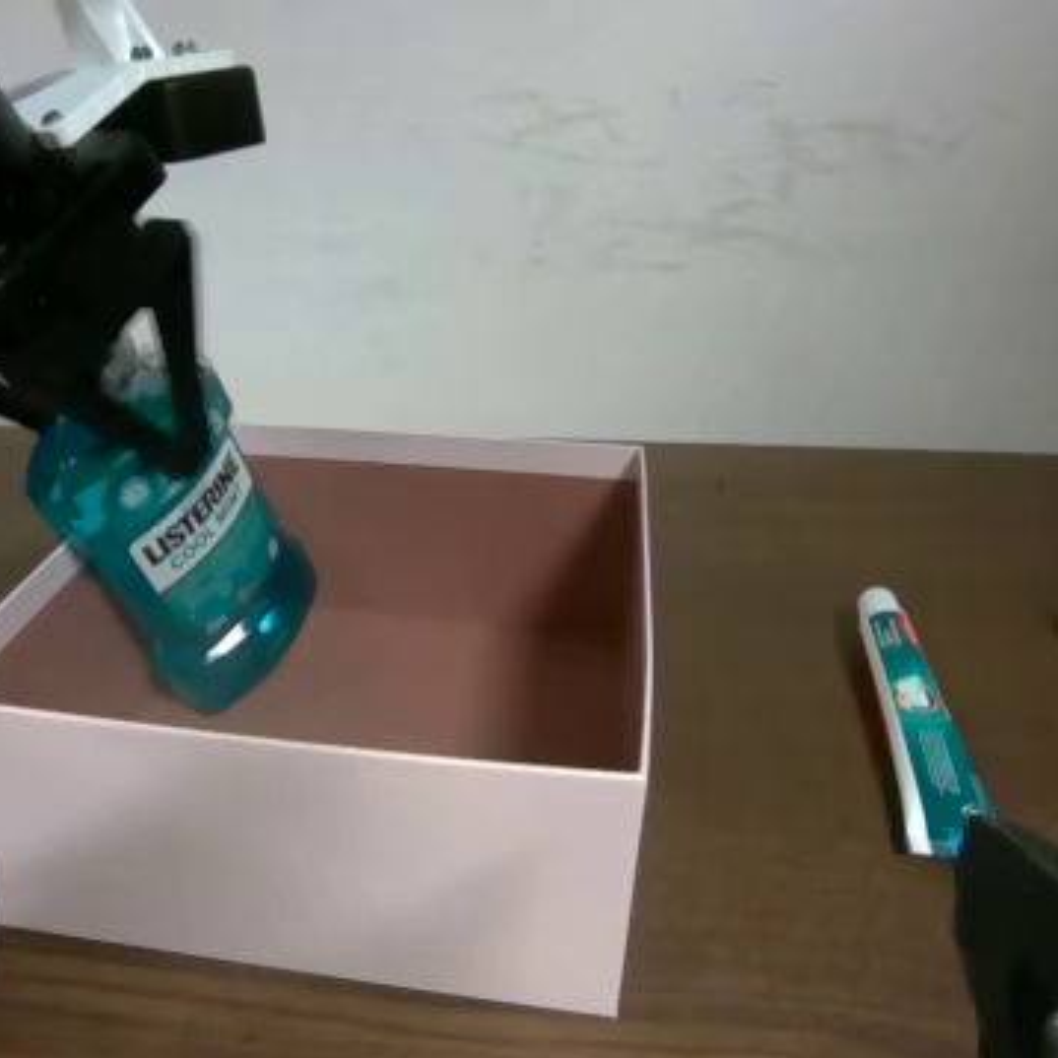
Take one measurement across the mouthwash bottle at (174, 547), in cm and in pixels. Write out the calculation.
Real span ≈ 6.7 cm
Edge pixels: (103, 583), (267, 501)
Span in pixels = √((267 − 103)² + (583 − 501)²) = 183 px
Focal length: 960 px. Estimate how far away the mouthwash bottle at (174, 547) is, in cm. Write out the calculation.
Distance from the camera = focal length × real span / span in pixels = 960 × 6.7 / 183 = 35.1 cm
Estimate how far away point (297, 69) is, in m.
0.536
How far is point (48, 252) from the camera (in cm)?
23.6
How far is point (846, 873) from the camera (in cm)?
31.3
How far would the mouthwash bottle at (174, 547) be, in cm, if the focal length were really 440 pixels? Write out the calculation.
Distance from the camera = focal length × real span / span in pixels = 440 × 6.7 / 183 = 16.1 cm
